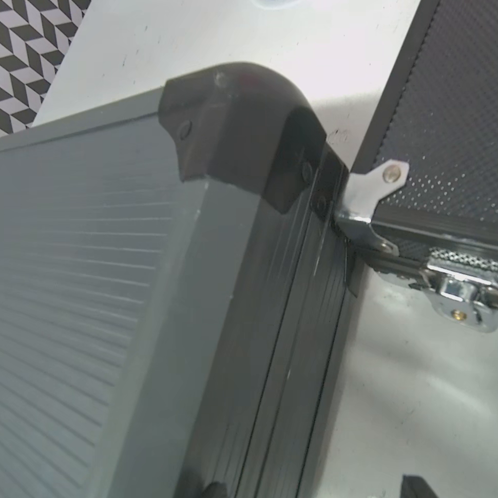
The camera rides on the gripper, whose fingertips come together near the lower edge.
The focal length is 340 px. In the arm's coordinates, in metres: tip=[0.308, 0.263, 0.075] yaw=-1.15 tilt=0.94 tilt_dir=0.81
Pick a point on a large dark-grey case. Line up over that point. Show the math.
Large dark-grey case: at (90, 356)
Spot straight below the gripper: (358, 478)
Offset right in the image ~ -0.053 m
Offset up in the image ~ 0.034 m
Image right, in the arm's axes = (cos(yaw), sin(yaw)) = (cos(-1.15), sin(-1.15)) = (0.408, -0.913)
Image up, in the arm's axes = (-sin(yaw), cos(yaw)) = (0.913, 0.408)
Move = offset right * image right + offset up * image up = -0.053 * (0.408, -0.913) + 0.034 * (0.913, 0.408) = (0.009, 0.062) m
New position = tip + move = (0.308, 0.263) + (0.009, 0.062) = (0.317, 0.325) m
Length of the move = sqrt(0.009**2 + 0.062**2) = 0.063 m
Lined up before the move (within 0.02 m)? 0.063 >= 0.02, so no
